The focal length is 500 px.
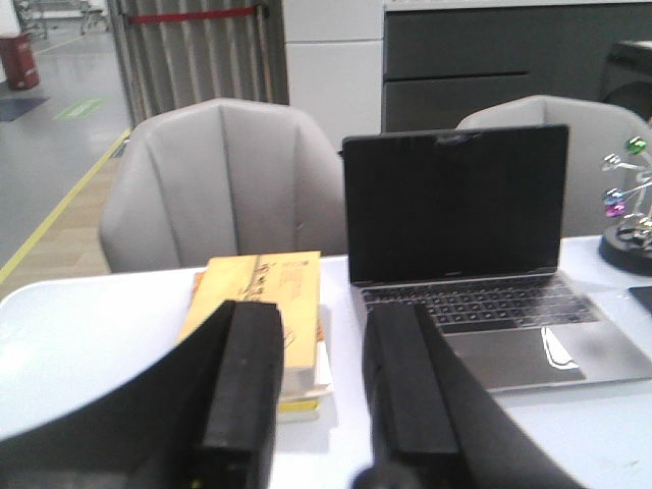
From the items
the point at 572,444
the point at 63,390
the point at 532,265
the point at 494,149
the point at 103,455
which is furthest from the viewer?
the point at 532,265

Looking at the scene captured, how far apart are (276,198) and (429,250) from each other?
417 millimetres

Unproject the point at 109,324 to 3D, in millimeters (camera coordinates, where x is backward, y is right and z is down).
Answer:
(-640, -276, 131)

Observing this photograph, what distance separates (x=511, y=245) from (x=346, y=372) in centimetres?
30.2

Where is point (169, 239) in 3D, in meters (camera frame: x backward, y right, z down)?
(-0.958, -0.301, 0.035)

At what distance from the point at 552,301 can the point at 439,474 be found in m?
0.64

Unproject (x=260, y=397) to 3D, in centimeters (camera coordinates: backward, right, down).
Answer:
(-8.4, -1.1, 2.9)

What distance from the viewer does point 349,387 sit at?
1.761 ft

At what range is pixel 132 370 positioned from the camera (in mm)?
570

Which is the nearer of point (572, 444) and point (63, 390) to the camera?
point (572, 444)

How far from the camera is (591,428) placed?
0.48 m

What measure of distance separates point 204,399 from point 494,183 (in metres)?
0.63

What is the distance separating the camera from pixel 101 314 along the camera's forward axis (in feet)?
2.16

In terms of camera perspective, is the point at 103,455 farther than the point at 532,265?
No

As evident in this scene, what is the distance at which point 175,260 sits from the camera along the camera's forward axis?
3.181 feet

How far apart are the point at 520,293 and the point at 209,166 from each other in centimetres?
61.9

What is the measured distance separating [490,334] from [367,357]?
20.90 inches

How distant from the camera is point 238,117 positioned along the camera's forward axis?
994mm

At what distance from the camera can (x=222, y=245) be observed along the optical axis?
1.02 m

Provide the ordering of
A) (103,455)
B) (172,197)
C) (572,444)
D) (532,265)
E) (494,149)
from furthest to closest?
1. (172,197)
2. (532,265)
3. (494,149)
4. (572,444)
5. (103,455)

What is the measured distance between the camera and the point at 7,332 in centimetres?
63.1

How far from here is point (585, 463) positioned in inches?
17.69

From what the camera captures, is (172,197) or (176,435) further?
(172,197)
